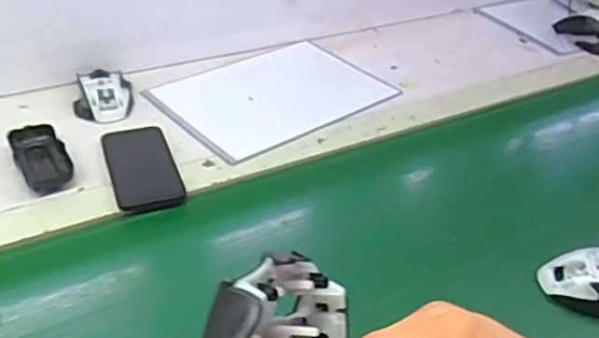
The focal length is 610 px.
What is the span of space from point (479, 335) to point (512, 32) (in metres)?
0.980

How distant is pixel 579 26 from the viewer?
1.002 meters

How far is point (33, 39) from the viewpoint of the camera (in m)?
0.770

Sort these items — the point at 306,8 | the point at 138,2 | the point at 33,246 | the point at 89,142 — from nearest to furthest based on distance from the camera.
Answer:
the point at 33,246 → the point at 89,142 → the point at 138,2 → the point at 306,8

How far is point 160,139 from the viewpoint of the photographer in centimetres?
73.0

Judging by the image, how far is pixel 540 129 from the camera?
103.0 cm

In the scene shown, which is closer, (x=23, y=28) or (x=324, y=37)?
(x=23, y=28)

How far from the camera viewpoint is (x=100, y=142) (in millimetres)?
727

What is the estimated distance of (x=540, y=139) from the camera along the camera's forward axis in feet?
3.411

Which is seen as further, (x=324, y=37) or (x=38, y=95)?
(x=324, y=37)

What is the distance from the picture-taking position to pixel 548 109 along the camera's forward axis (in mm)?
1018

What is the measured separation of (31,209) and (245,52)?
1.369 feet

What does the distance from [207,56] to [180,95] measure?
3.47 inches

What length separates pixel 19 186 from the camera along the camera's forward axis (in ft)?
2.142

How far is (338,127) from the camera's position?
79.9 centimetres

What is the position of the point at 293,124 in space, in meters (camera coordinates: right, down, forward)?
(-0.008, -0.058, 0.796)

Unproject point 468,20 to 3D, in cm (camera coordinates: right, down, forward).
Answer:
(29.8, -26.2, 107.4)

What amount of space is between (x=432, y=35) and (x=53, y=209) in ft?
2.188

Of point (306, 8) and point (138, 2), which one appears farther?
point (306, 8)

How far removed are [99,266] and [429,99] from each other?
0.501 metres

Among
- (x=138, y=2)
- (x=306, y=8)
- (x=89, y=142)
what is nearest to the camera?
(x=89, y=142)

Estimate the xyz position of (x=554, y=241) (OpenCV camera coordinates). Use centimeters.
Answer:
(47.5, 13.5, 113.5)

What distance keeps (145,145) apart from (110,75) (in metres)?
0.134
